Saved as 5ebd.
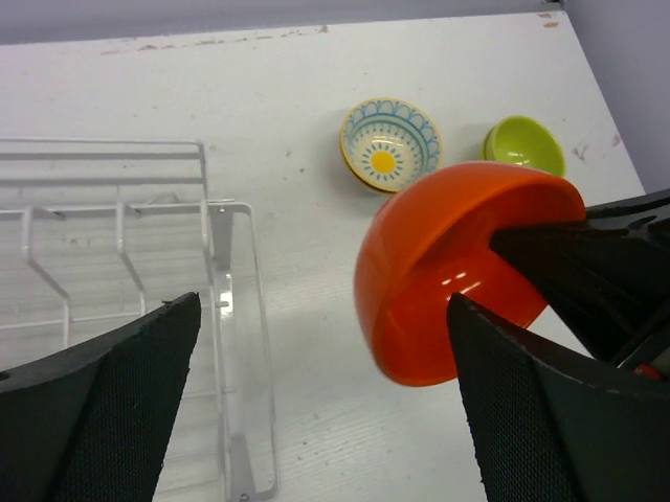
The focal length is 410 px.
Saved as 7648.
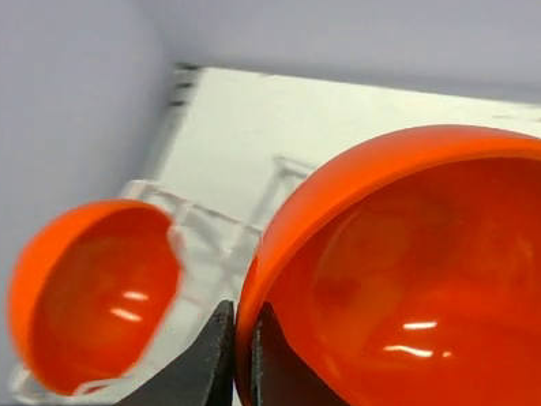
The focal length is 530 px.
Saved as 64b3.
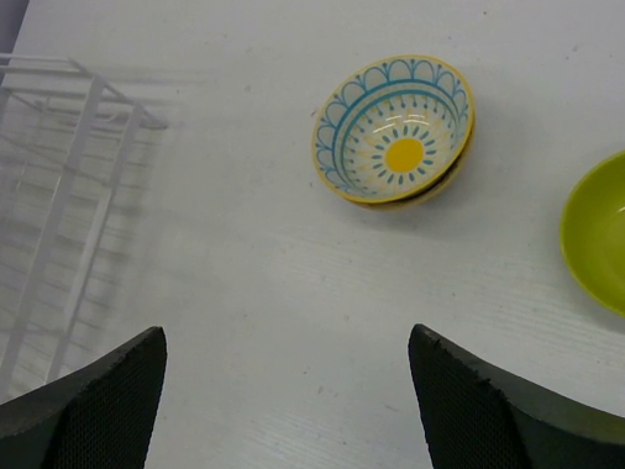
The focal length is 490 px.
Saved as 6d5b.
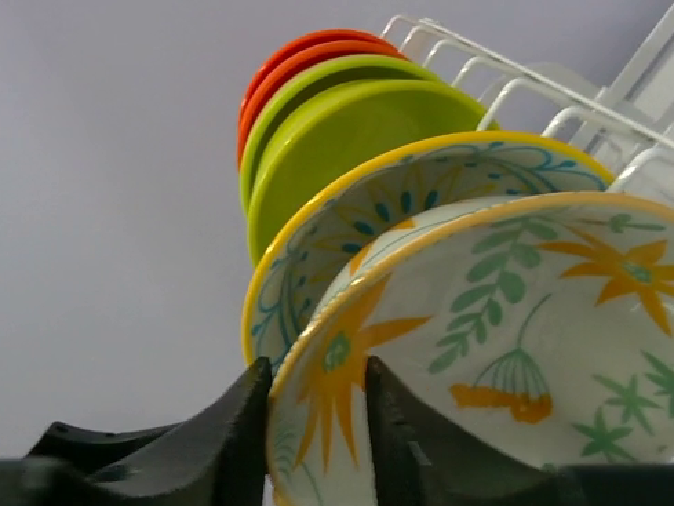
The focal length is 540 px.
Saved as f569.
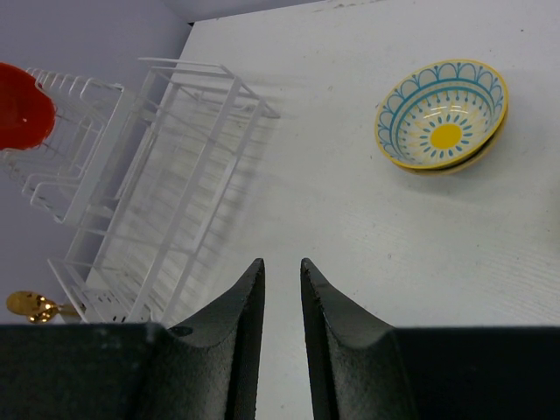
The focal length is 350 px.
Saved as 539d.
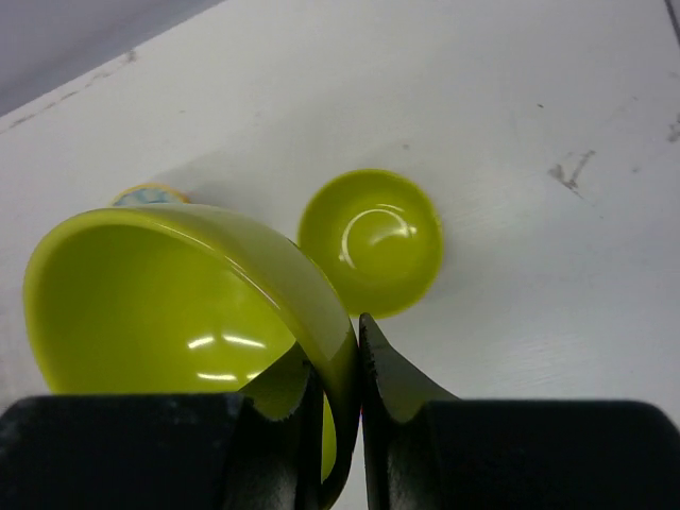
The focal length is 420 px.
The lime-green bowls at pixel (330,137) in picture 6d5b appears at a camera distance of 21 centimeters.
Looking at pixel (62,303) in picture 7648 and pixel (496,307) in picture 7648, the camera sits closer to pixel (496,307) in picture 7648.
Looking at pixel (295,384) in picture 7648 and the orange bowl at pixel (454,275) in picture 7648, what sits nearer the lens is pixel (295,384) in picture 7648.
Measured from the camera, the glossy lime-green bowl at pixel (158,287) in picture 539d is 16 centimeters away.
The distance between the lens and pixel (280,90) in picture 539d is 38 centimeters.
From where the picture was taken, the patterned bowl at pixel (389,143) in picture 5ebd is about 52 centimeters away.
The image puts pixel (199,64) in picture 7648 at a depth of 72 centimeters.
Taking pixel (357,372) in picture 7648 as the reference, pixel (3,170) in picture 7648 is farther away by 33 centimeters.
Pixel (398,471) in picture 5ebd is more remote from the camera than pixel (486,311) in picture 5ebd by 33 centimeters.
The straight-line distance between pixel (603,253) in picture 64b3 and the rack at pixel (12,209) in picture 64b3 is 68 centimeters.
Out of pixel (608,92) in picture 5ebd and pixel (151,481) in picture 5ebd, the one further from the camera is pixel (608,92) in picture 5ebd.
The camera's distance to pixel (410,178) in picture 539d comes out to 35 centimeters.
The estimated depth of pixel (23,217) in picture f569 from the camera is 71 centimeters.
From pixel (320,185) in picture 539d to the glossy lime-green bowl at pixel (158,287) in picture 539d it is 24 centimeters.
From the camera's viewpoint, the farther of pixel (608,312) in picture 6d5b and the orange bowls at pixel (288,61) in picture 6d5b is the orange bowls at pixel (288,61) in picture 6d5b.
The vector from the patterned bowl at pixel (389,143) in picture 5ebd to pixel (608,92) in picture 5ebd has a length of 45 centimeters.
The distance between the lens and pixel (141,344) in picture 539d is 16 centimeters.
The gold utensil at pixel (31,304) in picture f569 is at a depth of 54 centimeters.
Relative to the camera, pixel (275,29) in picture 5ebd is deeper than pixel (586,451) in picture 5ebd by 48 centimeters.
